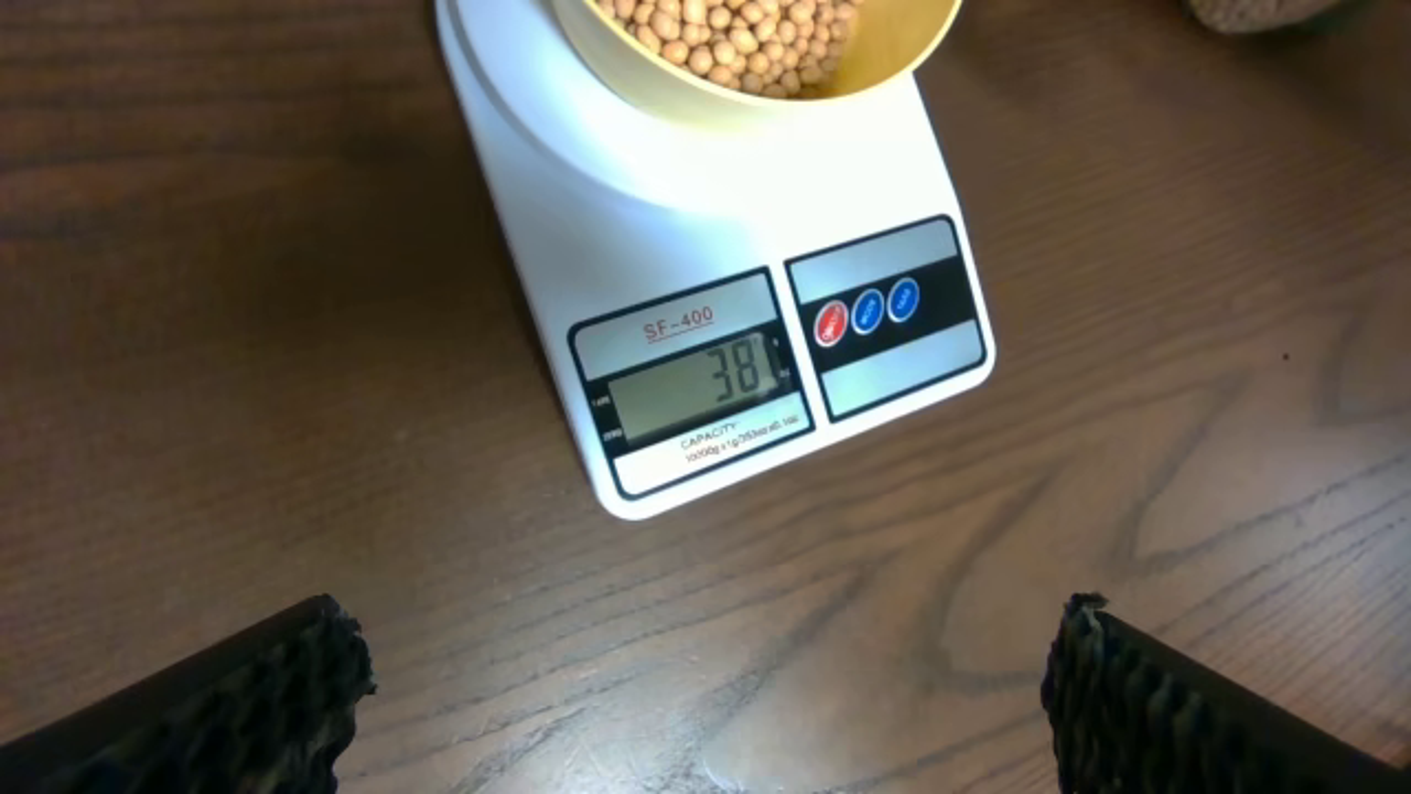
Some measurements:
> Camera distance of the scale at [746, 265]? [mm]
226mm.
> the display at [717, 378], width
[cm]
2.0cm.
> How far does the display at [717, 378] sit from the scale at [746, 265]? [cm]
3.7cm.
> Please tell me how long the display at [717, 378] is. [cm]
5.1cm.
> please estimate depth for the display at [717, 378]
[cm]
22.3cm.
